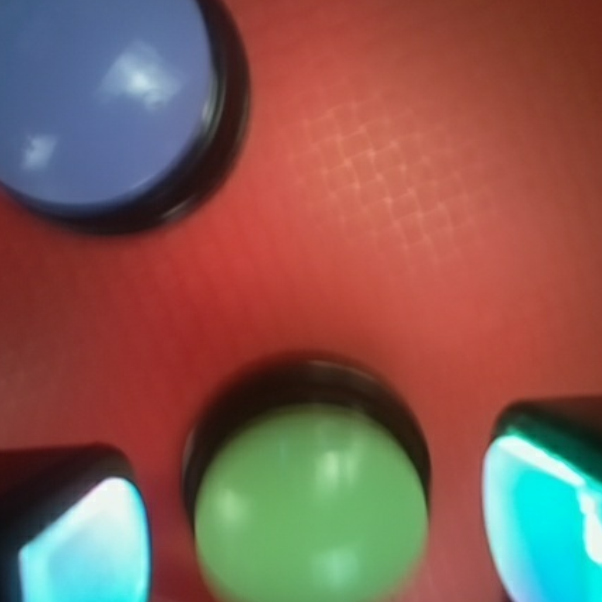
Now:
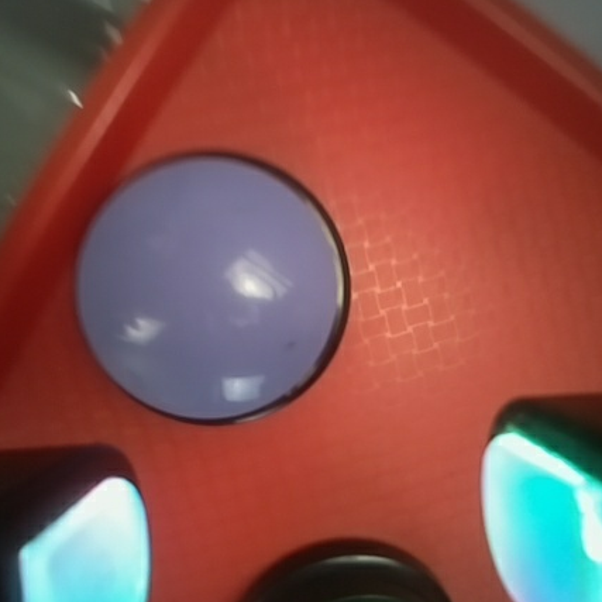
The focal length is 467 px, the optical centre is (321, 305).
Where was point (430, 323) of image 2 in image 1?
[331, 120]
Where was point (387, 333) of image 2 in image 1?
[284, 137]
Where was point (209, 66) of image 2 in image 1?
out of view
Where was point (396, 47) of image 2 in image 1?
out of view
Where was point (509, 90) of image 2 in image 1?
out of view
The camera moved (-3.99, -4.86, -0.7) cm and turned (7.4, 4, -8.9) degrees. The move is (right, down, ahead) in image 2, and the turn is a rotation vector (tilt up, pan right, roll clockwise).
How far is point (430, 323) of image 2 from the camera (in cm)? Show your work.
Same point in image 1: (331, 120)
Lens distortion: small
With the camera's turn undone = (331, 120) rotated by (-7.4, -4, 8.9) degrees = (321, 188)
Shift in y = 188 − 323 = -135 px
Pixels from centre = 188 − 305 = -117 px
Depth = (focal length × move down − pixels from centre × move ahead) / shift = (467 × (-4.86) − (-117) × (-0.7)) / (-135) = (-2269.62 − 81.9) / (-135) = -2351.52 / (-135) = 17.4 cm
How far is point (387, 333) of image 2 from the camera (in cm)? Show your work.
Same point in image 1: (284, 137)
Lens distortion: small
With the camera's turn undone = (284, 137) rotated by (-7.4, -4, 8.9) degrees = (274, 195)
Shift in y = 195 − 333 = -138 px
Pixels from centre = 195 − 305 = -110 px
Depth = (focal length × move down − pixels from centre × move ahead) / shift = (467 × (-4.86) − (-110) × (-0.7)) / (-138) = (-2269.62 − 77) / (-138) = -2346.62 / (-138) = 17.0 cm
